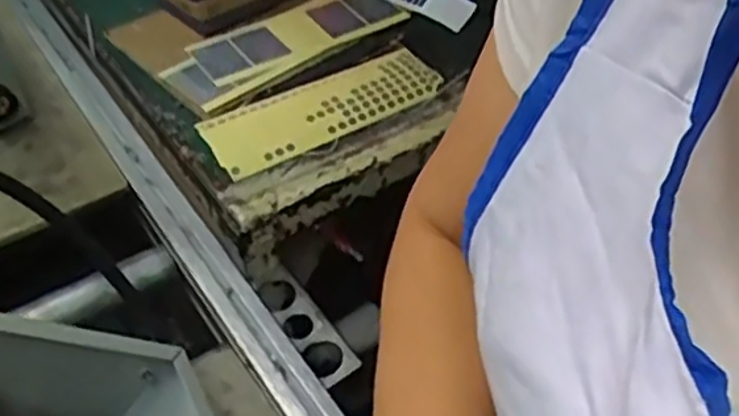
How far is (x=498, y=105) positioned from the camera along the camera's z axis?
1.341 feet

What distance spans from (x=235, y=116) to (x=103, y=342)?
1.604ft

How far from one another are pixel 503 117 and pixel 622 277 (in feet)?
0.661

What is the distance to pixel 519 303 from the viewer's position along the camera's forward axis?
0.875ft

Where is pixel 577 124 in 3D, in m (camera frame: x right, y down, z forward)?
(0.062, -0.025, 0.245)

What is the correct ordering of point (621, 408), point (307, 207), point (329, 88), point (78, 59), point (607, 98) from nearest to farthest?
1. point (621, 408)
2. point (607, 98)
3. point (307, 207)
4. point (329, 88)
5. point (78, 59)

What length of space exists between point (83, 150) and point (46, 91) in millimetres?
159

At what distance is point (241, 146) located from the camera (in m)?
0.900

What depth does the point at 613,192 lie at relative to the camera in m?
0.227

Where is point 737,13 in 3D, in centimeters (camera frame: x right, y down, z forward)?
(8.9, -4.7, 20.1)

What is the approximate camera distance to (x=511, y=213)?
0.275 meters

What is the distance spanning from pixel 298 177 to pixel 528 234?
2.021 feet

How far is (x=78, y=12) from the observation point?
1166mm

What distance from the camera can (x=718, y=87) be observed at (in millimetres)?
204

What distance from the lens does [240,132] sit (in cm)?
92.5

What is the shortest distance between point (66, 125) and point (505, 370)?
835 millimetres

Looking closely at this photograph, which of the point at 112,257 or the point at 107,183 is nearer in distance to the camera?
the point at 107,183

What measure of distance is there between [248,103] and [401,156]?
0.198m

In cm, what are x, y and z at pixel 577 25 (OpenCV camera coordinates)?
(6.2, -5.5, 24.9)

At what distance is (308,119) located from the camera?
93.4 cm

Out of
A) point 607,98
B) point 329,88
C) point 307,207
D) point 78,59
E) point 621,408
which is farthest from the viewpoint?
point 78,59

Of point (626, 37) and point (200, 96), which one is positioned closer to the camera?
point (626, 37)

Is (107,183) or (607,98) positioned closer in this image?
(607,98)
